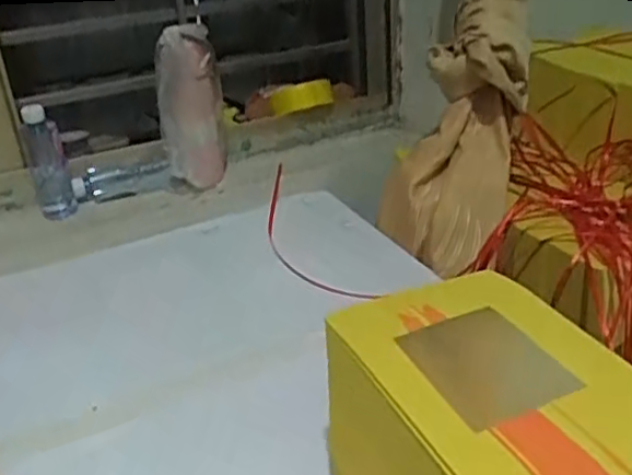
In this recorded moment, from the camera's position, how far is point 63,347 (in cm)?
111.7

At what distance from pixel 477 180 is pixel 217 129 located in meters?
0.463

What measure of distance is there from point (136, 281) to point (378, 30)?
64.1cm

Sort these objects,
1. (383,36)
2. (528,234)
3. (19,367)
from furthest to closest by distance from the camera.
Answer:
1. (383,36)
2. (19,367)
3. (528,234)

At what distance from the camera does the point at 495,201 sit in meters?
1.039

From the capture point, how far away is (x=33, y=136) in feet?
3.389

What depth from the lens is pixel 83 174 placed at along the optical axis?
111.7 cm

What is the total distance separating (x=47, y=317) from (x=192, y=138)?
0.379m

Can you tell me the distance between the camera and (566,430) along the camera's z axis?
1.362ft

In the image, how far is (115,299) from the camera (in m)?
1.116

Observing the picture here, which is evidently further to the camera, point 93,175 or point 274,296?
point 93,175

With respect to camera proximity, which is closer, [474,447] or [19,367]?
[474,447]

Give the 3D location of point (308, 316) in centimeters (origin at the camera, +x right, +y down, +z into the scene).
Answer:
(-1.0, 11.4, 96.8)

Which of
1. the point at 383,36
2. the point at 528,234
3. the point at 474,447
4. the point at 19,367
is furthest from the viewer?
the point at 383,36

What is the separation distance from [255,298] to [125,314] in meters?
0.236

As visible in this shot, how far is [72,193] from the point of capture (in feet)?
3.625

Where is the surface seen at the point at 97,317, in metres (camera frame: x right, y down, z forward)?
(-0.361, 0.133, 1.116)

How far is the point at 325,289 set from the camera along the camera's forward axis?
37.67 inches

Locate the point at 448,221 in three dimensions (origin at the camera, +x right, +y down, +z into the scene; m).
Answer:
(0.215, -0.026, 1.089)

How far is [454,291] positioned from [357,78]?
35.33 inches

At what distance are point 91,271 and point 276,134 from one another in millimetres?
407

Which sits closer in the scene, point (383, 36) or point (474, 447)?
point (474, 447)

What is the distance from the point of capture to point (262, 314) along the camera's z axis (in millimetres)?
1039
